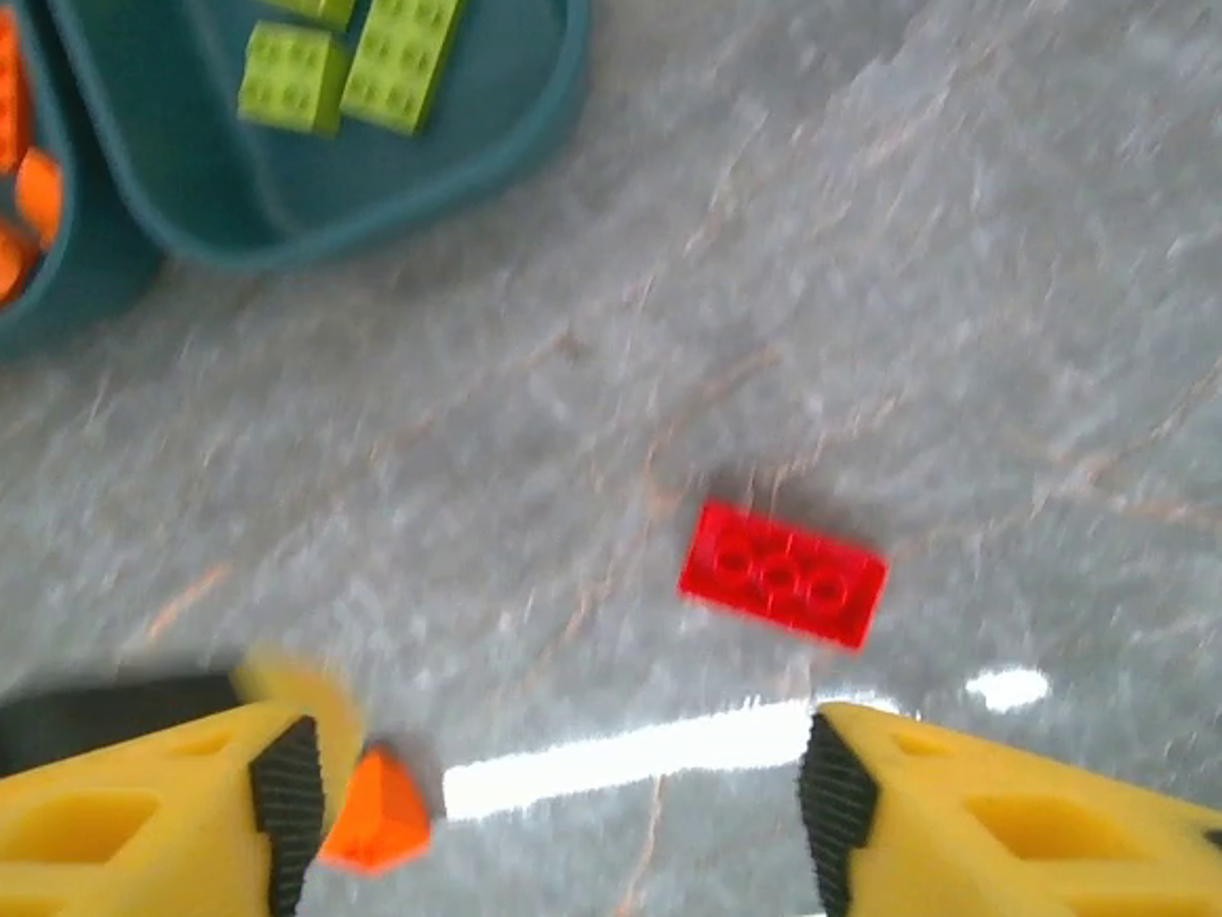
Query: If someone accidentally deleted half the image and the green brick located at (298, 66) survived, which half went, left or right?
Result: right
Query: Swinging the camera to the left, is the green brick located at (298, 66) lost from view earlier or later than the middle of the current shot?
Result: later
